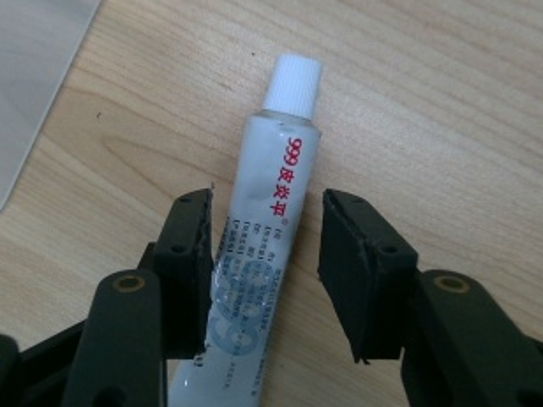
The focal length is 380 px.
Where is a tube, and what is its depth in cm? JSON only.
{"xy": [219, 377], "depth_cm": 11.2}
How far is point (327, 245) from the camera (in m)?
0.091
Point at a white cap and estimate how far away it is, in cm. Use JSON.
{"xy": [297, 73], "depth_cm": 11.0}
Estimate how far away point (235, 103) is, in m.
0.123
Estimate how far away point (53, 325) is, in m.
0.135
